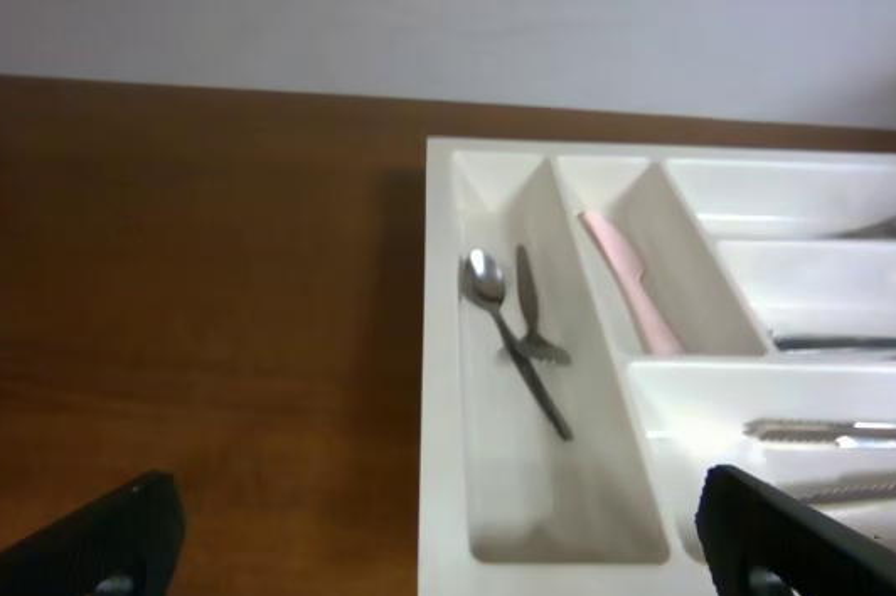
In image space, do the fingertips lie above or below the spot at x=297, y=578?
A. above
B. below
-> A.
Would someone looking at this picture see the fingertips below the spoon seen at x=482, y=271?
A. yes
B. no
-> A.
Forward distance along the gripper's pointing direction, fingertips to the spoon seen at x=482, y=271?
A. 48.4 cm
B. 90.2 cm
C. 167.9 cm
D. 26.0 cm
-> D.
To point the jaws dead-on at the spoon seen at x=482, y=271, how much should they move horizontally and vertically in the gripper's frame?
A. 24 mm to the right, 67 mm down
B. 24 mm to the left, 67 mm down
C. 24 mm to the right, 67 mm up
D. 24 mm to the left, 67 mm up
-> A.
